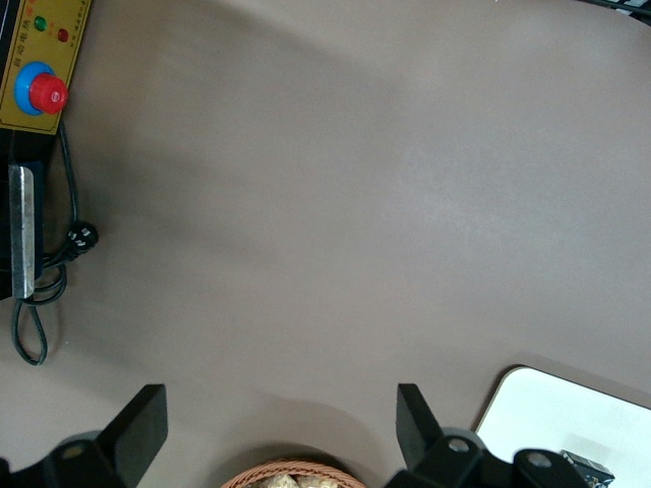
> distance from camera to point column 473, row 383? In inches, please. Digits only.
21.5
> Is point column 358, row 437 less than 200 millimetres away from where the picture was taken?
no
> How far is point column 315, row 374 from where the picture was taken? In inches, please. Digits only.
21.8
